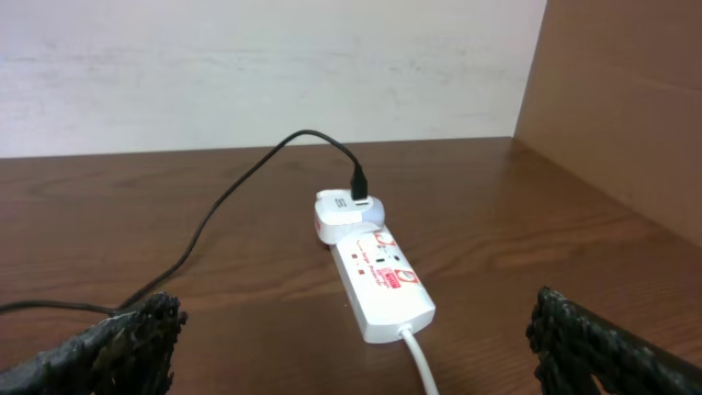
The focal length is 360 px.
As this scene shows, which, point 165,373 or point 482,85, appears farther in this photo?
point 482,85

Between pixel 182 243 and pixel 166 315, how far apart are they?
1.019 ft

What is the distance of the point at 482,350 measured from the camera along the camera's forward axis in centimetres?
28.0

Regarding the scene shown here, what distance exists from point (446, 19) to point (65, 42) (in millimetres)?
550

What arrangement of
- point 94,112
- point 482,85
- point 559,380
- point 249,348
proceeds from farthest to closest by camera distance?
point 482,85 → point 94,112 → point 249,348 → point 559,380

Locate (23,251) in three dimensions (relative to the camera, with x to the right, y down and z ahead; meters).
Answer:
(-0.322, 0.056, 0.350)

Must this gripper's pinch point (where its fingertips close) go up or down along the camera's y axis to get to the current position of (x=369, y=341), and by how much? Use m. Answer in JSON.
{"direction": "down", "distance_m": 0.079}

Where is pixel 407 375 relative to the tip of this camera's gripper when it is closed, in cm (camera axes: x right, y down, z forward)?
(4.4, 9.7, 16.4)

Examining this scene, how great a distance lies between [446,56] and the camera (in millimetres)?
608

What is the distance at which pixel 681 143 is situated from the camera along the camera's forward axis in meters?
0.444

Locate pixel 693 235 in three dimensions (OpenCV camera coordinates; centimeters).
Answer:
(42.1, 4.8, 42.8)

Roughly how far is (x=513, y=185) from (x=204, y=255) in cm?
43.4

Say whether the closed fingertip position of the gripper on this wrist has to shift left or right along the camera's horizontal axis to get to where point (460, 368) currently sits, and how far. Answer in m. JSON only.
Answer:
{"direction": "right", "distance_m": 0.085}

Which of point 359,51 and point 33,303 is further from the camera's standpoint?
point 359,51

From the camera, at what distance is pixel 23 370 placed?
62mm

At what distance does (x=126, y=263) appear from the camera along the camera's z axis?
34.4 cm

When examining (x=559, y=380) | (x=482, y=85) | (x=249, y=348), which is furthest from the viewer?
(x=482, y=85)

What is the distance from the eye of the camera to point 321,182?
0.504 m

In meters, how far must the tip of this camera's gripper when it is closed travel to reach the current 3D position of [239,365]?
0.203

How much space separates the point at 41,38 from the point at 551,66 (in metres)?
0.766

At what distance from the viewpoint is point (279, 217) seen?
423mm

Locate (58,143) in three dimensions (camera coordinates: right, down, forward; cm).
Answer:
(-42.3, -7.7, 51.5)

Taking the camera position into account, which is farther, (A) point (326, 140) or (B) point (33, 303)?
(A) point (326, 140)

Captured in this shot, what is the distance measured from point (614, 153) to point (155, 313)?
0.635 meters

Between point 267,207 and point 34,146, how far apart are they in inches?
14.52

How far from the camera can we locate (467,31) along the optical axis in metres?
0.595

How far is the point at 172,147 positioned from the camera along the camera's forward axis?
562 mm
